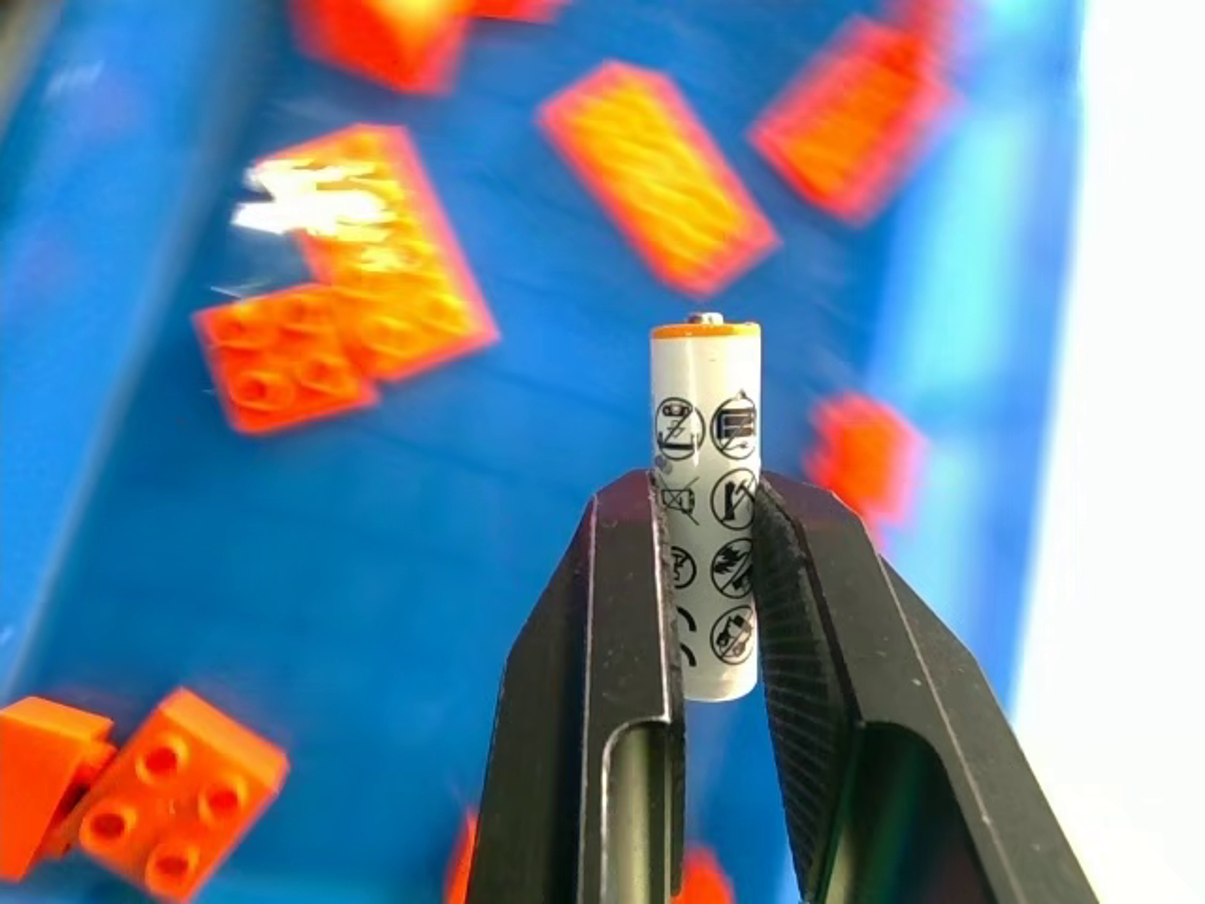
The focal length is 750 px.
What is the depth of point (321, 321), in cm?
17.5
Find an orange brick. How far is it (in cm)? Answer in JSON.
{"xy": [191, 782], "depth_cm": 15.0}
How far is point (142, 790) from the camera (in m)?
0.146
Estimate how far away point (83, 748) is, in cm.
14.6
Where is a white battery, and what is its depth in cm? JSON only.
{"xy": [705, 358], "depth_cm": 9.3}
